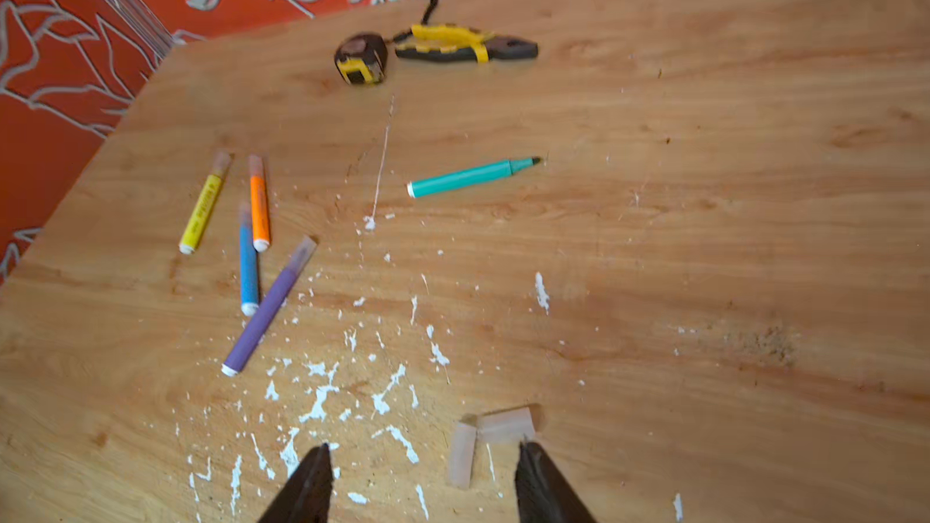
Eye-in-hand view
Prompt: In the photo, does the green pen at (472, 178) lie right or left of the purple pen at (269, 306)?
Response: right

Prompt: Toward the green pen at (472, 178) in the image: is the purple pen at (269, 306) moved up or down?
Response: up

